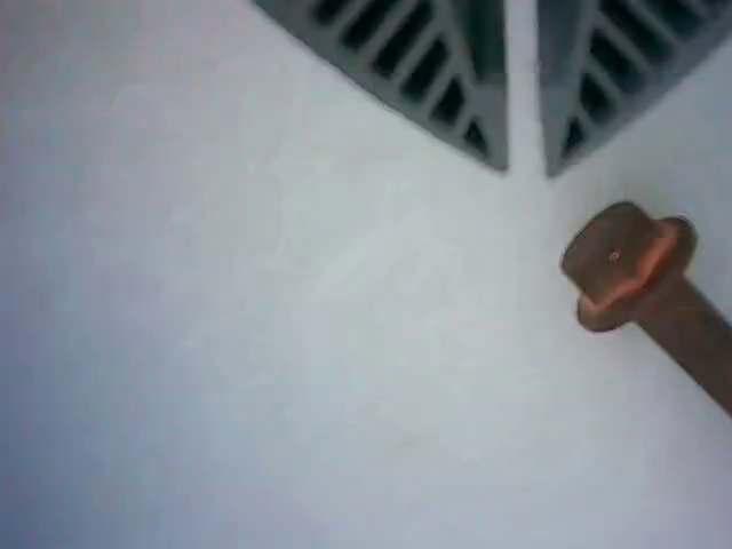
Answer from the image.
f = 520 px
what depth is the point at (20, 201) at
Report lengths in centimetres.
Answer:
It's roughly 17.1 cm from the lens.
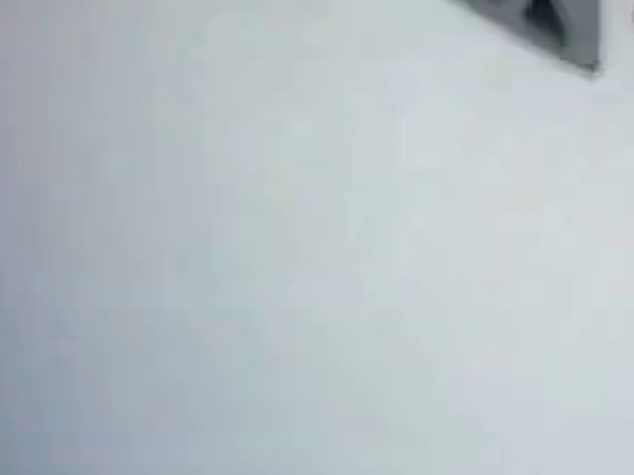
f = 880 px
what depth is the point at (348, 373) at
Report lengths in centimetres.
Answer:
It's roughly 18.2 cm from the lens.
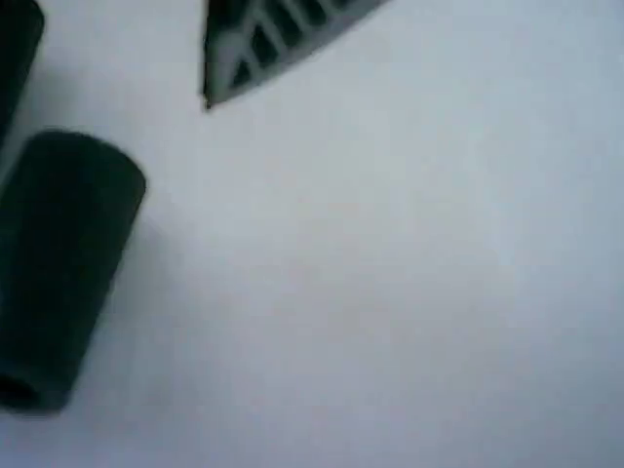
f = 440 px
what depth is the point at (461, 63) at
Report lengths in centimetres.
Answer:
It's roughly 15.4 cm from the lens.
